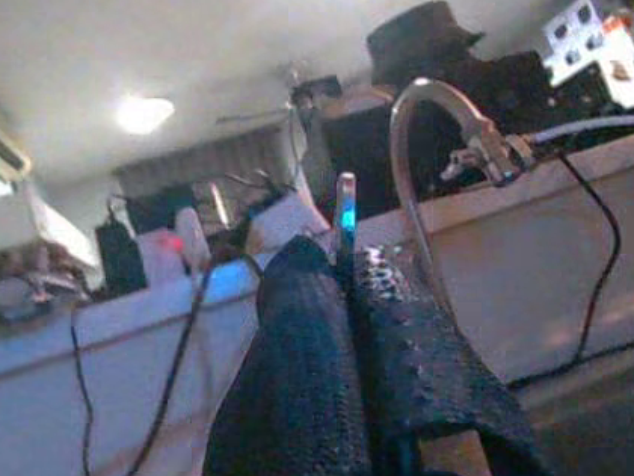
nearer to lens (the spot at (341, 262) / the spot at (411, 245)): the spot at (341, 262)
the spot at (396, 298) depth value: 8.0cm
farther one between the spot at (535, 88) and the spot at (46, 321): the spot at (535, 88)
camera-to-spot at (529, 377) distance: 67.5cm
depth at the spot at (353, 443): 6.0cm
